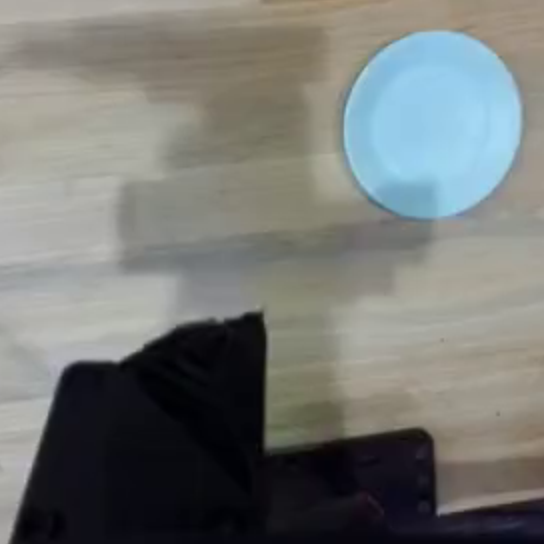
**Question:** Please check if the blue plate's width goes beyond 0.2m.
**Answer:** No.

**Question:** Please report the distance between the lens and the blue plate. Give it in m.
**Answer:** About 0.459m.

